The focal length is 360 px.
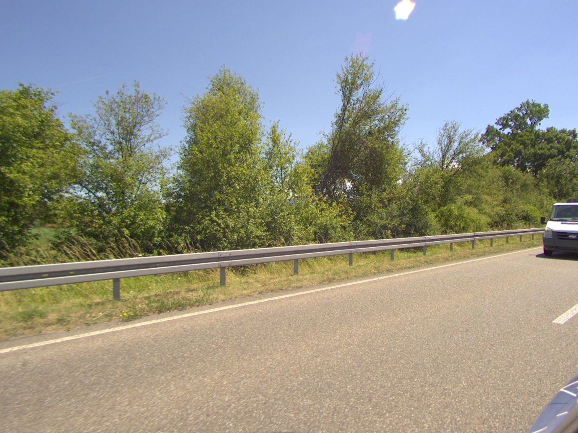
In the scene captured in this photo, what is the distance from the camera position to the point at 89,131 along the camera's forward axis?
10.1 m

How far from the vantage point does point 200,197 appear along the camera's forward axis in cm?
1237

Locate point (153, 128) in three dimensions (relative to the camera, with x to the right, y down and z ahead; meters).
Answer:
(-4.30, -2.71, 11.31)

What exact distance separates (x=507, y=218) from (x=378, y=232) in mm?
17393

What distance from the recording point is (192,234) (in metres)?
10.5

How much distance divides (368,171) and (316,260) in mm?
9567

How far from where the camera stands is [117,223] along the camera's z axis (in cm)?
928

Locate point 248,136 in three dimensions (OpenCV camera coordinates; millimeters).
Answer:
(-1632, -3077, 14289)

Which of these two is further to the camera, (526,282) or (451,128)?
(451,128)

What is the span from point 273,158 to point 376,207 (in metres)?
5.92

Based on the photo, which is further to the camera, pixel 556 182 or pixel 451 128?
pixel 556 182

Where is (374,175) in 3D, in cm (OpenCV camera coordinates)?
(495, -228, 2095)

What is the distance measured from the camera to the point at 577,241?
12.4 meters

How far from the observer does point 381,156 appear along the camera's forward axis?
782 inches

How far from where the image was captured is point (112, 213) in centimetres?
931

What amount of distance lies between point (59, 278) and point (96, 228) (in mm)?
4111

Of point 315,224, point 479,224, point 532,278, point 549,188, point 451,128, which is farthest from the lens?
point 549,188

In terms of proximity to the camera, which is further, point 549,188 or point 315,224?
point 549,188

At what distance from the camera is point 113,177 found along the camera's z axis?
957 centimetres

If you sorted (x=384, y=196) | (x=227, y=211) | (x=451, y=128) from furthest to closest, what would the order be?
(x=451, y=128) > (x=384, y=196) > (x=227, y=211)

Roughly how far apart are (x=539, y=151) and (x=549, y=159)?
63.7 inches

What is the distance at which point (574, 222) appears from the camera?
12.7 metres

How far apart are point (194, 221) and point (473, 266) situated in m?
8.14
